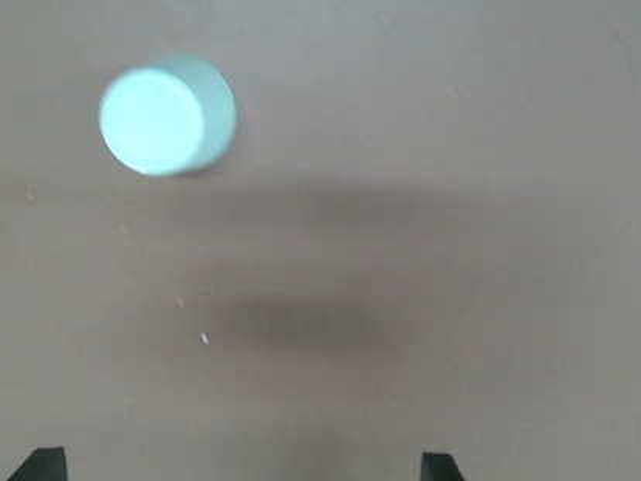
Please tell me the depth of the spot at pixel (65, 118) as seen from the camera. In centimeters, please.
~39.9 centimeters.
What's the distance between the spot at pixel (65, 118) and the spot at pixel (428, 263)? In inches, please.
~10.7 inches.
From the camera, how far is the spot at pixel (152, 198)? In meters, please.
~0.417 meters.
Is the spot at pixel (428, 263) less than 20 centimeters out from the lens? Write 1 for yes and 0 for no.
0
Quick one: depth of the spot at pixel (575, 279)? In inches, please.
~17.5 inches.
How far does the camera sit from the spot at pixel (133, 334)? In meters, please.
~0.445 meters.
